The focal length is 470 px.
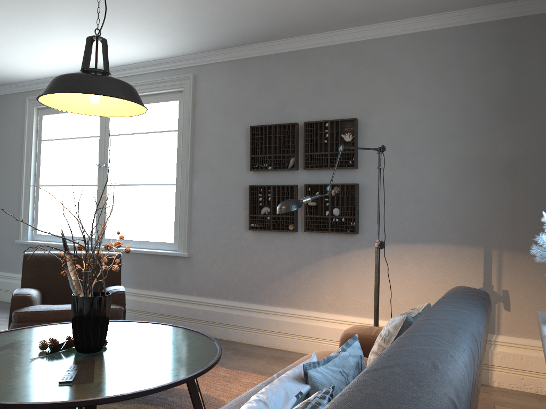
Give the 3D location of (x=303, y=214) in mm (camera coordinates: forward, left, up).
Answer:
(4131, -263, -118)

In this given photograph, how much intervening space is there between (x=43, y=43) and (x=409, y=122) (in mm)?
3463

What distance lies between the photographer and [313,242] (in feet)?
13.4

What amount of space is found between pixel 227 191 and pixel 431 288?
202cm

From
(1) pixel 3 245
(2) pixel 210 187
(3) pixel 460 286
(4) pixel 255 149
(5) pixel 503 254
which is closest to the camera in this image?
(3) pixel 460 286

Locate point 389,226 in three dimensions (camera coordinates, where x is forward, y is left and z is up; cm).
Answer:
(378, -93, -20)

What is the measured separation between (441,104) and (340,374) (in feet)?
9.03

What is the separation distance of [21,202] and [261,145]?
3407mm

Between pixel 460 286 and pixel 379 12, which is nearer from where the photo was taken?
pixel 460 286

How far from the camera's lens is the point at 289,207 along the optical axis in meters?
2.70

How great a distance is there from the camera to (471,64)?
3.55 meters

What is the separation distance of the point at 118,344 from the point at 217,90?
2870 mm

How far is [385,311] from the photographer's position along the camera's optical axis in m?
3.77

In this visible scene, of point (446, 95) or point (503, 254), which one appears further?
point (446, 95)

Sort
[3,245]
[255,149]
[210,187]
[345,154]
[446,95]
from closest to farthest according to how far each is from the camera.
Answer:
[446,95]
[345,154]
[255,149]
[210,187]
[3,245]

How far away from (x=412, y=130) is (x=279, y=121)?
3.91 feet

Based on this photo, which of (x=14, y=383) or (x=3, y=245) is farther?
(x=3, y=245)

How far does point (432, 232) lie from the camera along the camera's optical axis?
3624mm

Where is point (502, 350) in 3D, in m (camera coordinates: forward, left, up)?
(3.34, -1.62, -1.05)

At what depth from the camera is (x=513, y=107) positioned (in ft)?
11.2

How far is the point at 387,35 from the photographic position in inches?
151

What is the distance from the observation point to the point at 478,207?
349cm

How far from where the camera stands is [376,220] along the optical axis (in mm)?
3831
